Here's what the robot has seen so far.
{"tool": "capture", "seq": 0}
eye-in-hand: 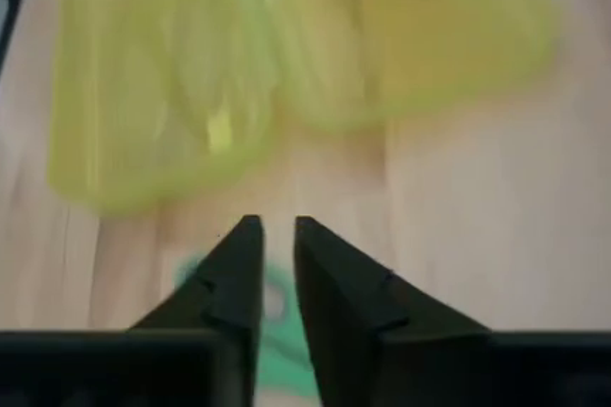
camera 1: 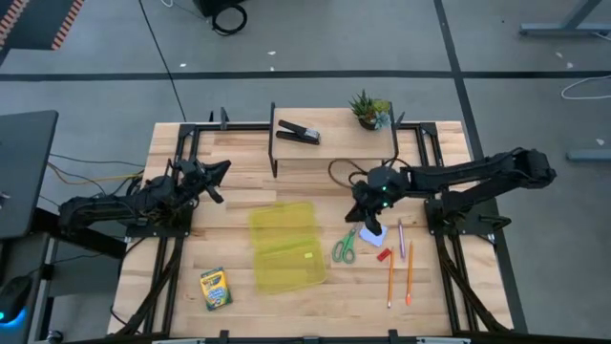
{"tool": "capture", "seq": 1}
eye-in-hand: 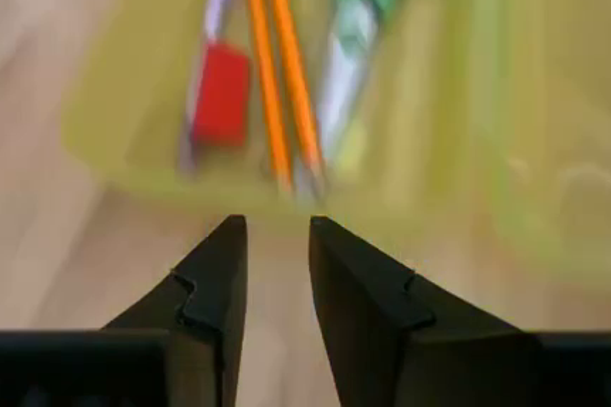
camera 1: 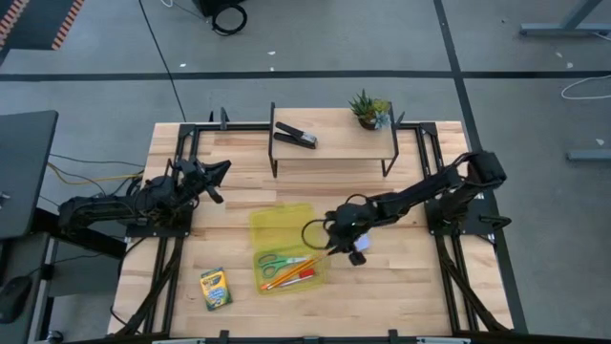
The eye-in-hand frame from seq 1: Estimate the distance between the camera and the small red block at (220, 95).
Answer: 18.8 cm
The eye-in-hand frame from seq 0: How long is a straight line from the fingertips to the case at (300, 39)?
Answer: 21.2 cm
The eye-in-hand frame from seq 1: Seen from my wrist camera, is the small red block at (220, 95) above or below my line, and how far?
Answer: Up: 1.2 cm
